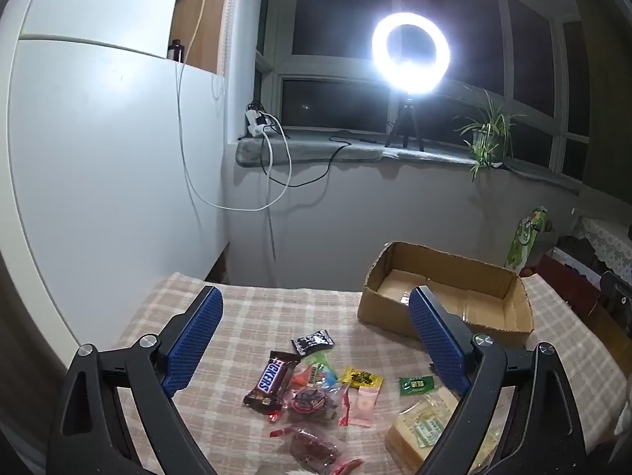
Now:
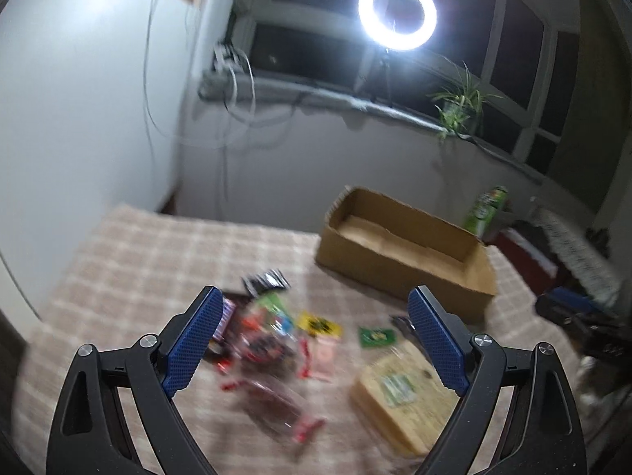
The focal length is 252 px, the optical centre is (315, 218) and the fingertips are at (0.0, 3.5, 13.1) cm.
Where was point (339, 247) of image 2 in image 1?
[380, 305]
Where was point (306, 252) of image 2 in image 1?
[351, 310]
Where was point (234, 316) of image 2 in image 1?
[283, 373]
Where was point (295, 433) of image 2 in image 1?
[332, 471]
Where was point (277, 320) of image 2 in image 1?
[322, 375]
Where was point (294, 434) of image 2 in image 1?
[331, 472]
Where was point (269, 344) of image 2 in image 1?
[313, 397]
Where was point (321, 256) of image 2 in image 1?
[363, 313]
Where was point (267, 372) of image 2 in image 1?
[311, 420]
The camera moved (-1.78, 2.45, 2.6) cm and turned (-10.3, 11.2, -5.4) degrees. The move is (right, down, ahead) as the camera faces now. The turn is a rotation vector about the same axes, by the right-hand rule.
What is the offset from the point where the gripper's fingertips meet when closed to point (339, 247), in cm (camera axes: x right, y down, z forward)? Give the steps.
Match in image 1: (380, 305)
Lens distortion: too large to triangulate
Depth by eye ≈ 30.2 cm
Right of the camera = (x - centre x) × depth / focal length = (339 - 315) × 30.2 / 252 = 2.9 cm
Down from the camera = (y - centre y) × depth / focal length = (247 - 218) × 30.2 / 252 = 3.5 cm
Offset = (right, down, depth) - fingertips = (2.9, 3.5, 30.2) - (0.0, 3.5, 13.1) = (2.9, 0.0, 17.1) cm
If I closed now, would that point be between the fingertips? no
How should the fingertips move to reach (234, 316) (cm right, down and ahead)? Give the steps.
Match in image 1: (283, 373)
Lens distortion: too large to triangulate
Depth by eye ≈ 21.6 cm
Right of the camera ≈ -7.7 cm
Down from the camera ≈ 9.2 cm
Offset = (right, down, depth) - fingertips = (-7.7, 9.2, 21.6) - (0.0, 3.5, 13.1) = (-7.7, 5.7, 8.5) cm
If I closed now, would that point be between the fingertips? no
